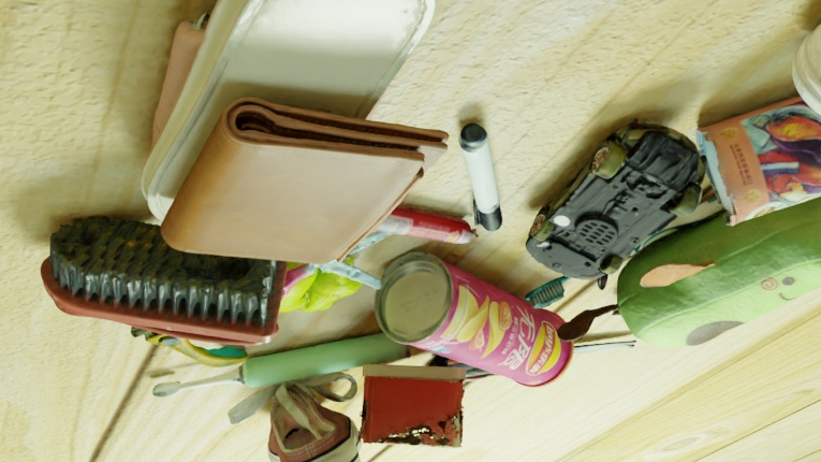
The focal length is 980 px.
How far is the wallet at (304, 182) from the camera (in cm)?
47.7
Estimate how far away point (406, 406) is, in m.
0.81
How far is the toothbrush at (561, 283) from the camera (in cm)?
75.9
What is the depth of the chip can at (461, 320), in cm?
79.6
